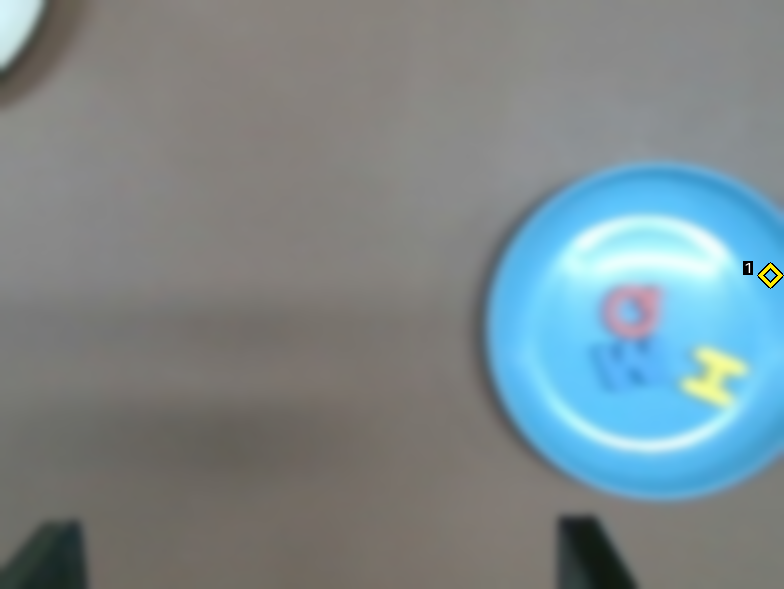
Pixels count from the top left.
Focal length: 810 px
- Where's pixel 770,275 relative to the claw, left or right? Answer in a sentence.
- To center on pixel 770,275, the arm must translate right.
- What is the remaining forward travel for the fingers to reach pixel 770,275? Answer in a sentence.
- The gripper's remaining advance to be level with pixel 770,275 is 31.5 cm.
